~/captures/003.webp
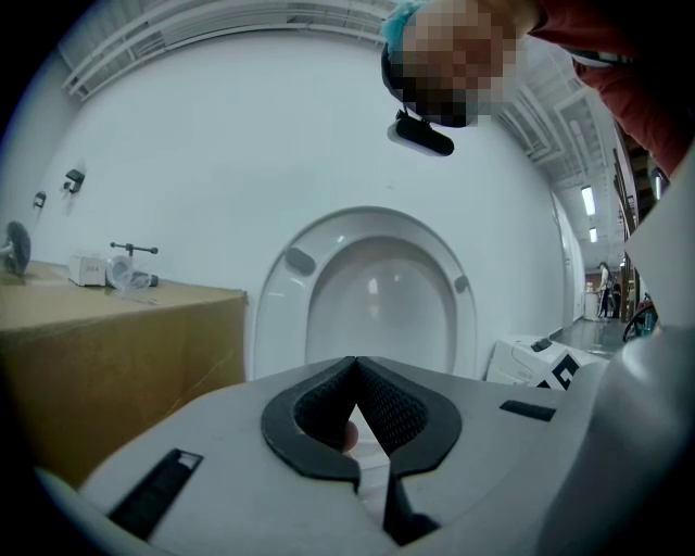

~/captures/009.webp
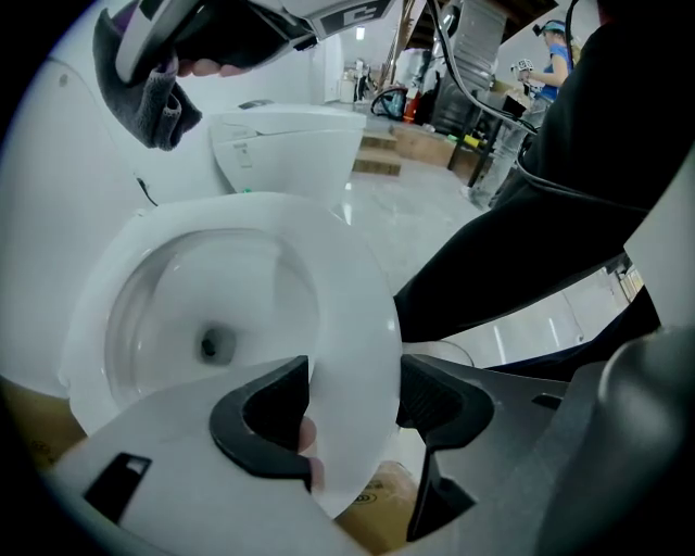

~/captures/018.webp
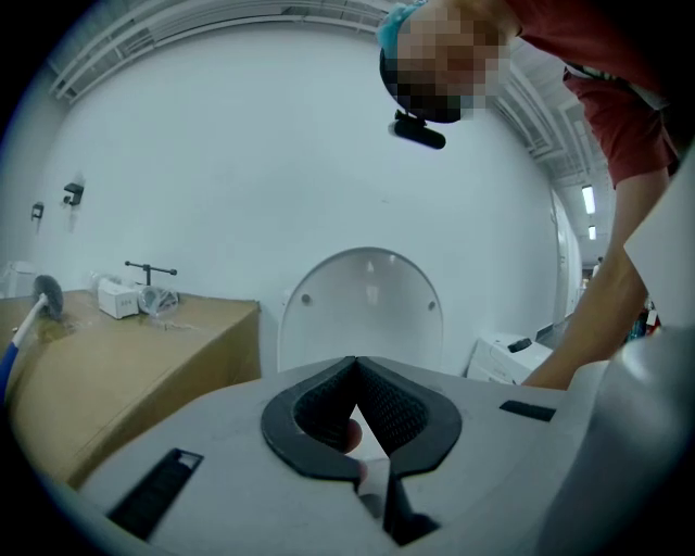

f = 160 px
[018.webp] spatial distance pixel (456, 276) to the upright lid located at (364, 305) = 58.0 cm
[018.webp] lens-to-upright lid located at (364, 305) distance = 31.8 cm
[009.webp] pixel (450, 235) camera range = 81.3 cm
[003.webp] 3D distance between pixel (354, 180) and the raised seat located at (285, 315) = 47.1 cm
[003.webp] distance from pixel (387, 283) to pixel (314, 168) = 43.2 cm
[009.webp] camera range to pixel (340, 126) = 46.8 cm
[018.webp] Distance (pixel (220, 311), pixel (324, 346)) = 27.6 cm
